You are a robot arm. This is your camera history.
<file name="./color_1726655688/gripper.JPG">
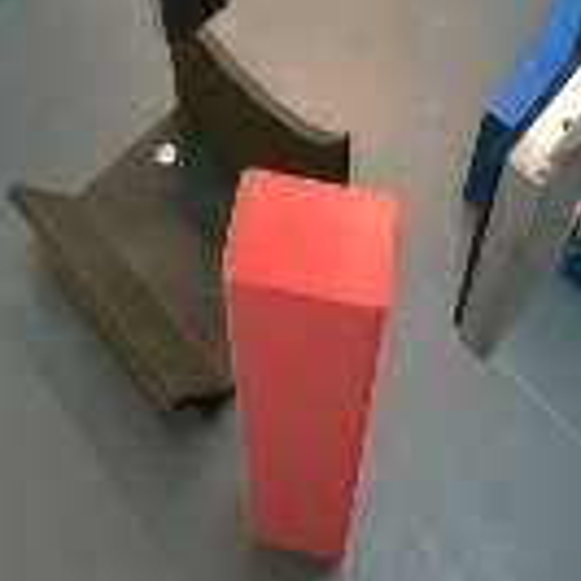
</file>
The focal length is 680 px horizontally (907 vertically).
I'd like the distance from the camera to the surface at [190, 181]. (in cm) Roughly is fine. 36 cm
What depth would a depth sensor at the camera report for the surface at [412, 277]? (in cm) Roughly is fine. 34 cm
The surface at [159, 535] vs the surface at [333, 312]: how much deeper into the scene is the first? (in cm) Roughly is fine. 13 cm
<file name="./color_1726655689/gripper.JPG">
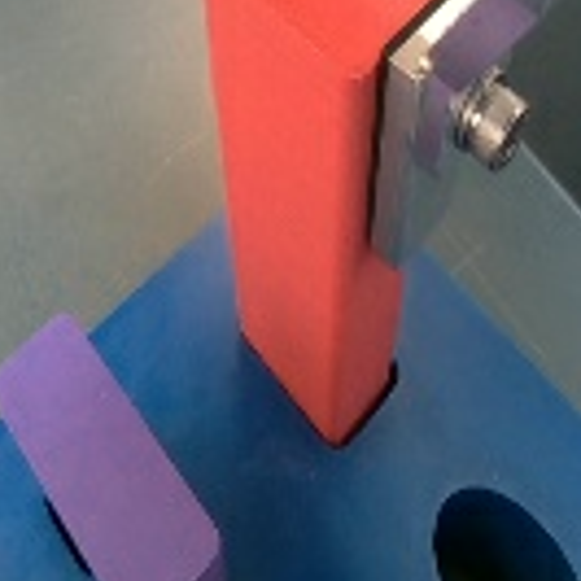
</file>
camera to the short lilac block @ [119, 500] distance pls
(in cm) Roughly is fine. 13 cm
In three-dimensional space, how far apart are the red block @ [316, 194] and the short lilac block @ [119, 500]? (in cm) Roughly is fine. 6 cm
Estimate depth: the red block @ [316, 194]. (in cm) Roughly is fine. 13 cm
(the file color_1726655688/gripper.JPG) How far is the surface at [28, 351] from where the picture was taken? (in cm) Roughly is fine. 33 cm
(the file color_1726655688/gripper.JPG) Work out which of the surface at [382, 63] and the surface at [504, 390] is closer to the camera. The surface at [504, 390]
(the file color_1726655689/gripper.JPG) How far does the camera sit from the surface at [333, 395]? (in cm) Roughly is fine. 18 cm
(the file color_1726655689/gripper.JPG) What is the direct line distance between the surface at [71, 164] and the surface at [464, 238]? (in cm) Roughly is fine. 17 cm
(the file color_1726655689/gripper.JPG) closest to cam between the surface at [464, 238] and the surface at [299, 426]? The surface at [299, 426]
